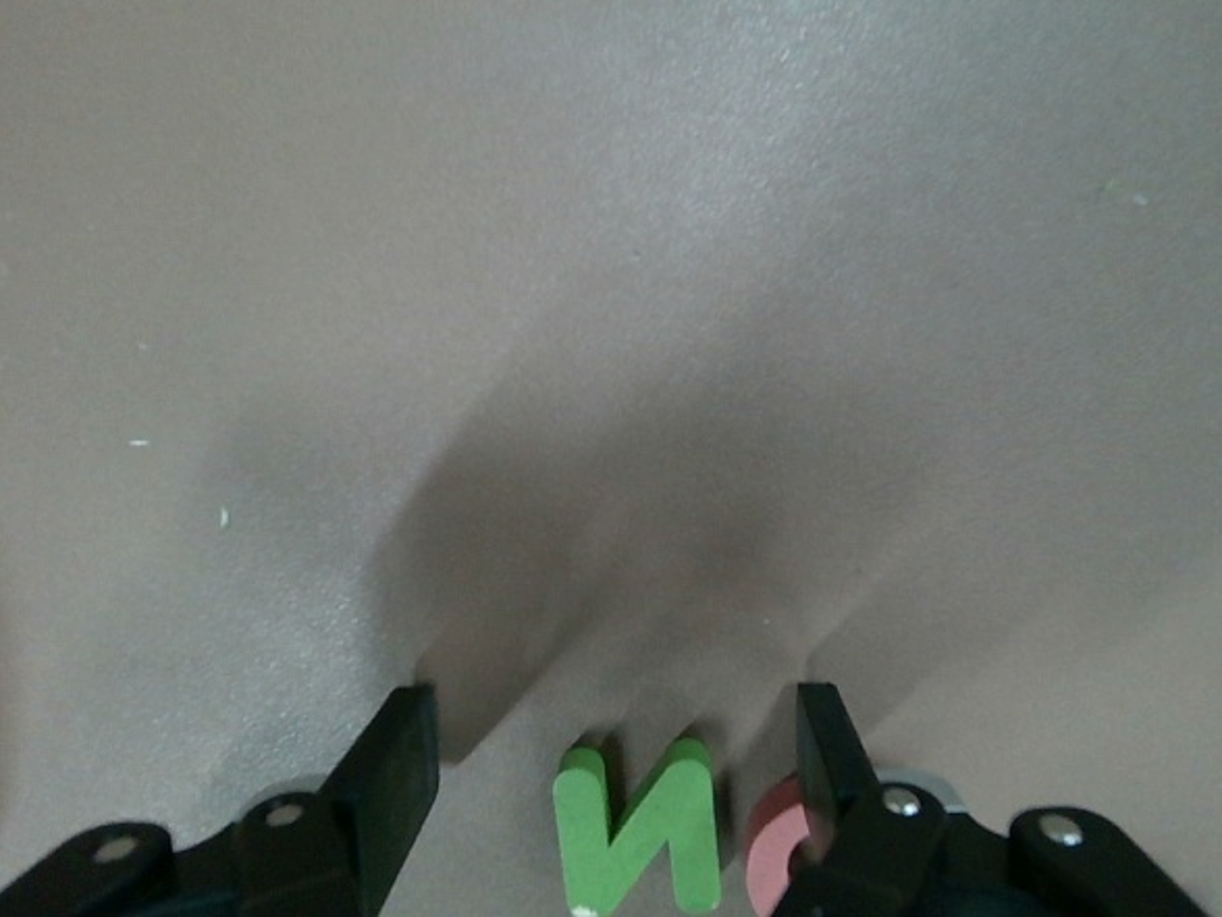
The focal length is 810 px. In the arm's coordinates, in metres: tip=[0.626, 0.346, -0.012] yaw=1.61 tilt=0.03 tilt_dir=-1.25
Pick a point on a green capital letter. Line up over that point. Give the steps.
Green capital letter: at (670, 814)
Going straight down, the gripper lands at: (614, 714)
Offset right in the image ~ 0.012 m
Offset up in the image ~ -0.012 m
Image right, in the arm's axes = (cos(yaw), sin(yaw)) = (cos(1.61), sin(1.61)) = (-0.039, 0.999)
Image up, in the arm's axes = (-sin(yaw), cos(yaw)) = (-0.999, -0.039)
Move = offset right * image right + offset up * image up = 0.012 * (-0.039, 0.999) + (-0.012) * (-0.999, -0.039) = (0.012, 0.012) m
New position = tip + move = (0.626, 0.346) + (0.012, 0.012) = (0.638, 0.358) m
Distance to move = sqrt(0.012**2 + 0.012**2) = 0.017 m
Lined up to begin with (within 0.02 m)? 0.017 < 0.02, so yes
